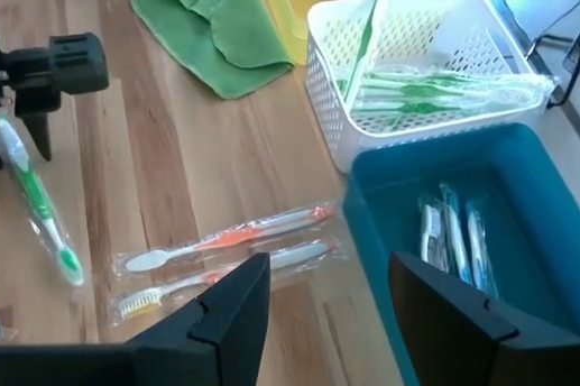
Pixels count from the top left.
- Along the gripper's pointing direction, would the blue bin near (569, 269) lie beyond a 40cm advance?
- no
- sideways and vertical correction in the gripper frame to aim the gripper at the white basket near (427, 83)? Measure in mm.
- To line the gripper up with the white basket near (427, 83) in its own frame, it should move 106mm right and 40mm up.
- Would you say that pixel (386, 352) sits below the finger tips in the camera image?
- Yes.
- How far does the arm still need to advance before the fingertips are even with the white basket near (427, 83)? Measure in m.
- In the pointing direction, the distance still to close between the jaws and the white basket near (427, 83) is 0.256m.
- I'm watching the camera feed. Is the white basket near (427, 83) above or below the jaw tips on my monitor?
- The white basket near (427, 83) appears above the jaw tips in the picture.
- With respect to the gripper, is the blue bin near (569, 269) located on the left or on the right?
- From the hand's current position, the blue bin near (569, 269) is to the right.
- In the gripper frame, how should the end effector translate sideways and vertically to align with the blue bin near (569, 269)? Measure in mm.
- To center the blue bin near (569, 269) on the tool axis, the gripper moves 229mm right and 115mm down.
